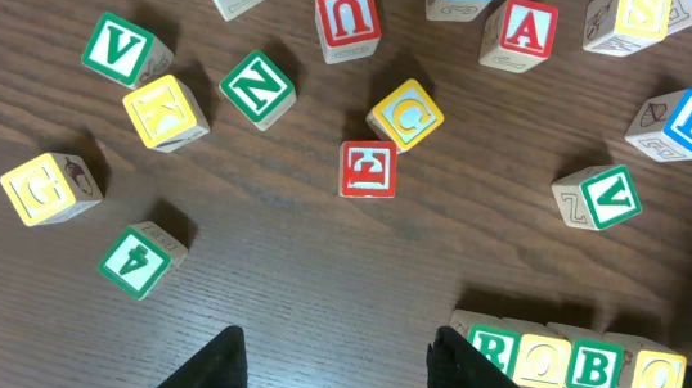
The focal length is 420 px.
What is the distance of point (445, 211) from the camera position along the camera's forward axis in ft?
0.86

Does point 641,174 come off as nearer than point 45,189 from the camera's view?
No

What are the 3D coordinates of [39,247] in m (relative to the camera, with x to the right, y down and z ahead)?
(-0.183, 0.032, 0.242)

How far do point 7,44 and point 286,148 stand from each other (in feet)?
0.57

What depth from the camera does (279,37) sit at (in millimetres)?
252

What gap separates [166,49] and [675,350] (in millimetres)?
369

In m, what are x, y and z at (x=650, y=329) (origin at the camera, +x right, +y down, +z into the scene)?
(0.198, 0.088, 0.273)

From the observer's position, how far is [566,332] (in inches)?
9.88

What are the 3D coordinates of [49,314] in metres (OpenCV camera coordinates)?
(-0.179, 0.072, 0.243)

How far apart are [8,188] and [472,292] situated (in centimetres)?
26.9

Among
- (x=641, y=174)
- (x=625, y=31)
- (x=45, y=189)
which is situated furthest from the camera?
(x=641, y=174)

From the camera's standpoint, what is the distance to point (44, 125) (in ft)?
0.79

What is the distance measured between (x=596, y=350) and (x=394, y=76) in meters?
0.20

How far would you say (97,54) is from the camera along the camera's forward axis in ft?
0.70

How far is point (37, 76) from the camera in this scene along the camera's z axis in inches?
9.48

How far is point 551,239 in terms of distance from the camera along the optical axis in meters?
0.27

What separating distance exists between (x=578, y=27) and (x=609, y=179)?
0.330 ft

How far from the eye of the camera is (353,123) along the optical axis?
0.839 feet

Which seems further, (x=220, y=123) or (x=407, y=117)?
(x=220, y=123)

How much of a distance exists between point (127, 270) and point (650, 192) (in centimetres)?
31.8

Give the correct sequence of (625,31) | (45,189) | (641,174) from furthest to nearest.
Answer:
(641,174)
(625,31)
(45,189)

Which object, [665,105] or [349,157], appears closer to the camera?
[349,157]

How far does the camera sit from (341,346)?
0.26m
